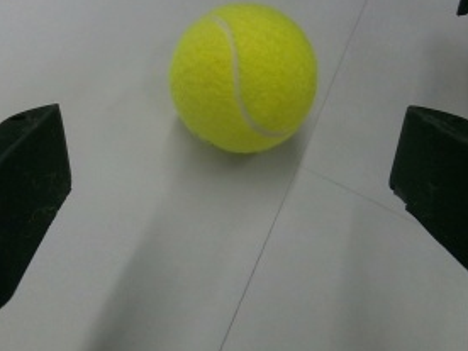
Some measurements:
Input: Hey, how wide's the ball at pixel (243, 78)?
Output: around 6.2 cm
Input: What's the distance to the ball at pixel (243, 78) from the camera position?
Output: around 14.0 cm
